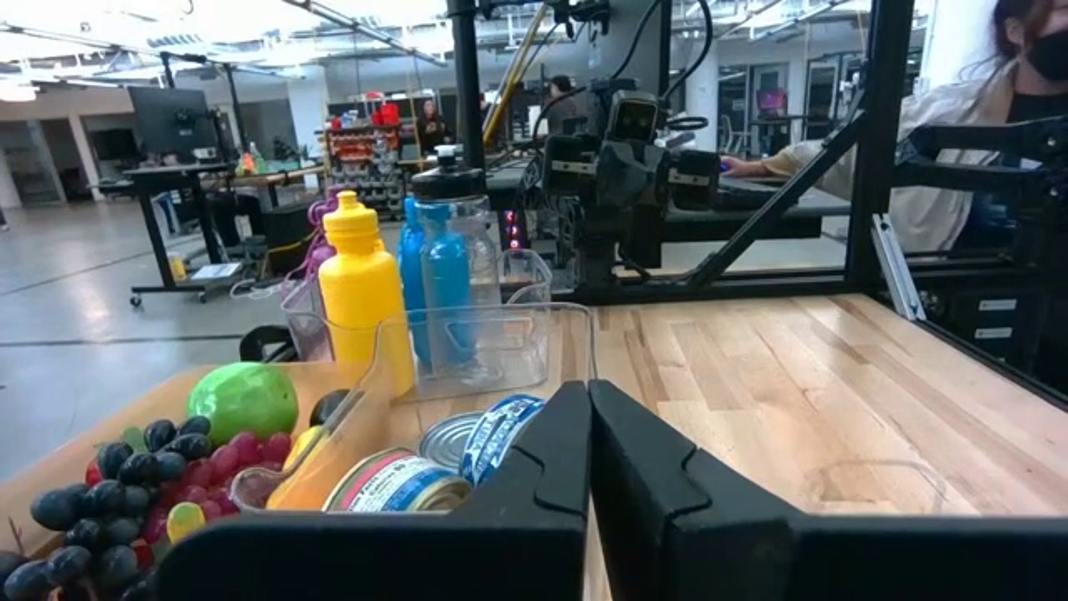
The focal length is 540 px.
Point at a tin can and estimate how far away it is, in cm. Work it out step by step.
Location: (394, 483)
Edges: (340, 481), (459, 478)
Size in the image = √((459 − 340)² + (481 − 478)²) = 119 px
True size ≈ 5.9 cm
Distance = focal length × true size ÷ size in the image = 540 × 5.9 ÷ 119 = 26.8 cm
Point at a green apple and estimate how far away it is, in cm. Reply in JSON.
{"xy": [242, 394], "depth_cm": 41.0}
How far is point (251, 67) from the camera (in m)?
5.13
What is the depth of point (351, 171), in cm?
510.0
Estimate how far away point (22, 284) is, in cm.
474.1
